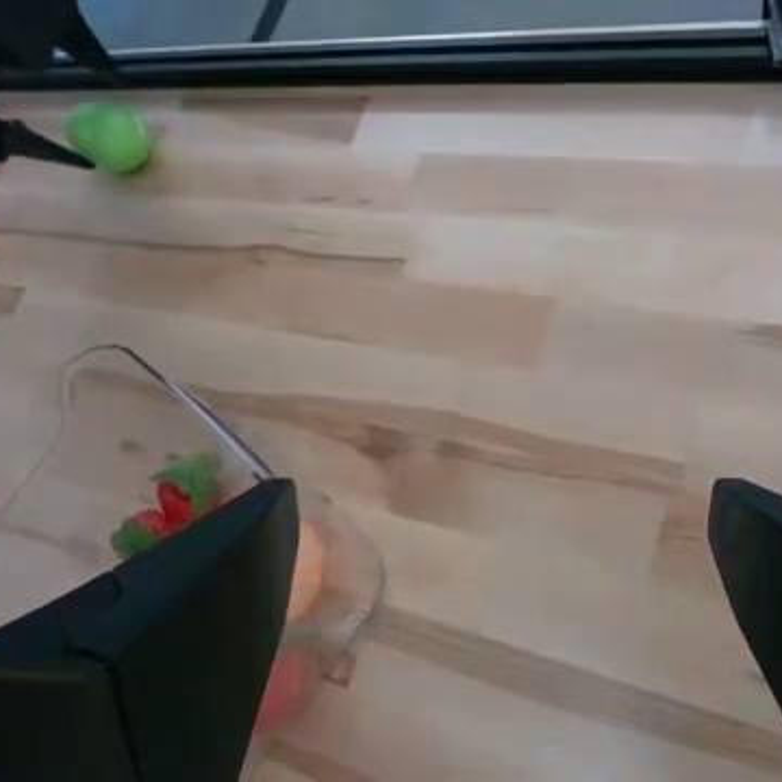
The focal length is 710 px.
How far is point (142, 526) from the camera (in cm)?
37.9
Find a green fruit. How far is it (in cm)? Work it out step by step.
Location: (105, 131)
Endpoints: (76, 107), (143, 162)
Apparent span = sqrt((143 - 76)^2 + (162 - 107)^2) = 87 px
Actual span: about 6.0 cm
Depth = focal length * actual span / apparent span = 710 * 6.0 / 87 = 49.0 cm
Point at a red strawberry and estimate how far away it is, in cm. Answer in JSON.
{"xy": [172, 509], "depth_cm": 38.1}
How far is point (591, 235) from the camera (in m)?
0.39
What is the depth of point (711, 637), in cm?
30.0
